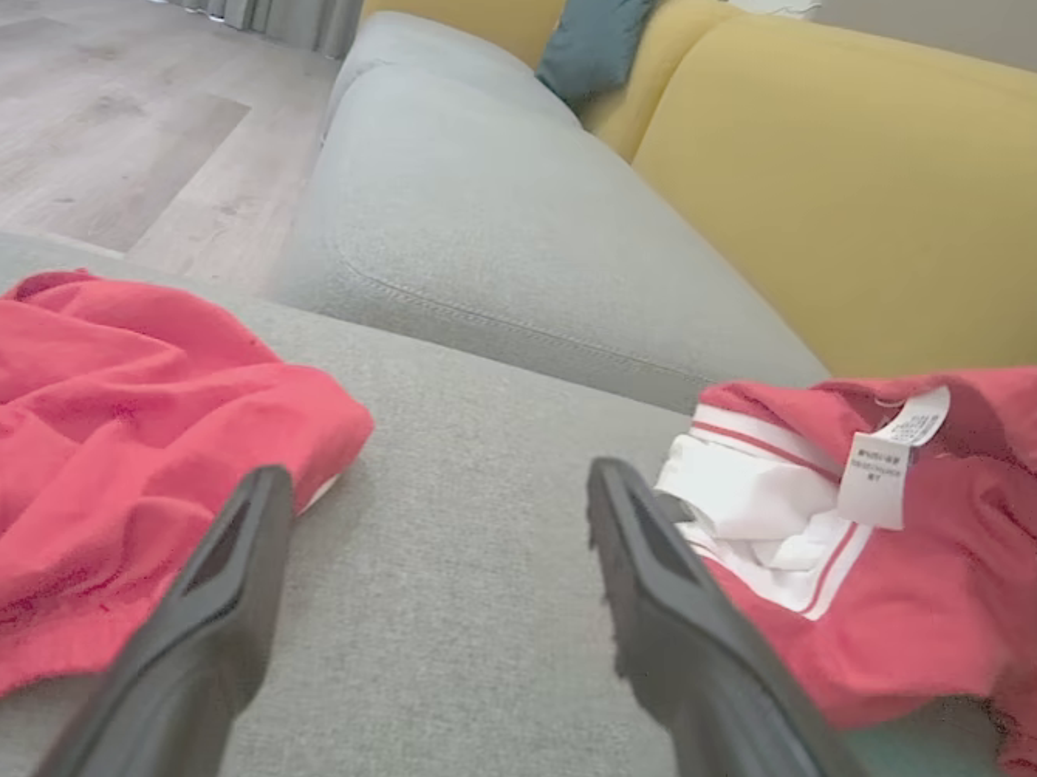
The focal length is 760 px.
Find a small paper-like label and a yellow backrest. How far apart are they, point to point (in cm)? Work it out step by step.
Small paper-like label: pixel (878, 458), depth ~ 29.3 cm
Yellow backrest: pixel (974, 214), depth ~ 71.1 cm
Offset across the image ~ 40.5 cm
Depth offset = 71.1 - 29.3 = 41.8 cm
Straight-line distance = sqrt(offset across the image**2 + depth offset**2) = sqrt(40.5**2 + 41.8**2) = 58.2 cm
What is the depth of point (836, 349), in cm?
83.2
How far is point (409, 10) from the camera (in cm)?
258.2
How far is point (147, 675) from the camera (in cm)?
7.2
